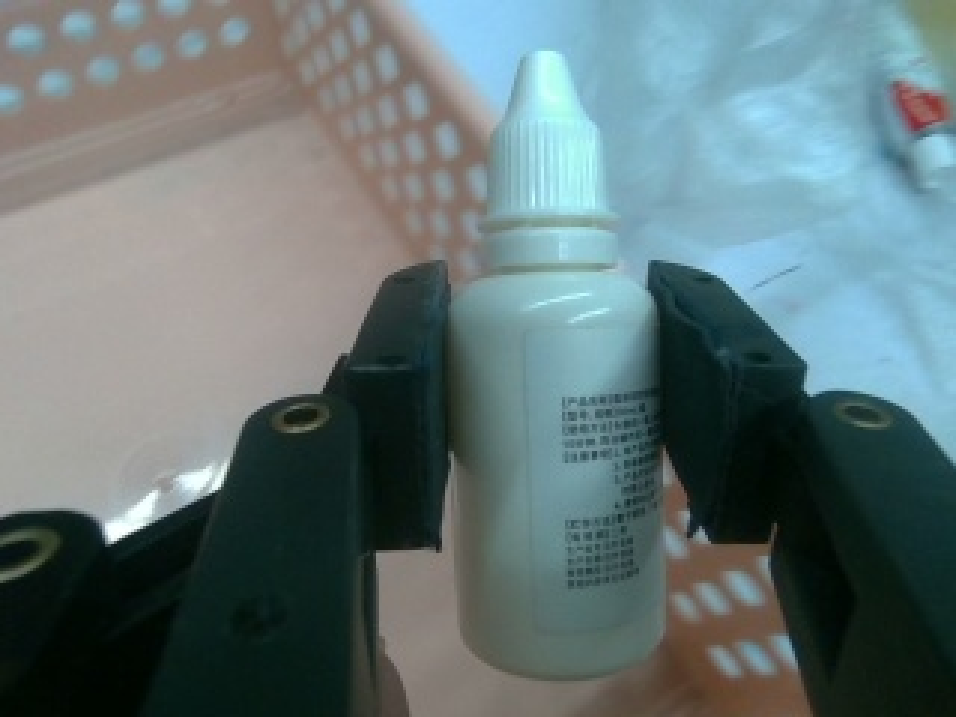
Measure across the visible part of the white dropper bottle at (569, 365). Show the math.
Physical span ≈ 2.6 cm
Edges: (453, 368), (659, 363)
Apparent span = √((659 − 453)² + (368 − 363)²) = 206 px
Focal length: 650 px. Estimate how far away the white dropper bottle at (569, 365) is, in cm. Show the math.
Depth = focal length × physical span / apparent span = 650 × 2.6 / 206 = 8.2 cm
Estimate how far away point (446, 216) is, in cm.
17.7
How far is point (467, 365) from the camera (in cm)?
8.1
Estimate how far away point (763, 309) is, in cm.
23.0
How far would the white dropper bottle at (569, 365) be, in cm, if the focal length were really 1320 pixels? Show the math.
Depth = focal length × physical span / apparent span = 1320 × 2.6 / 206 = 16.7 cm
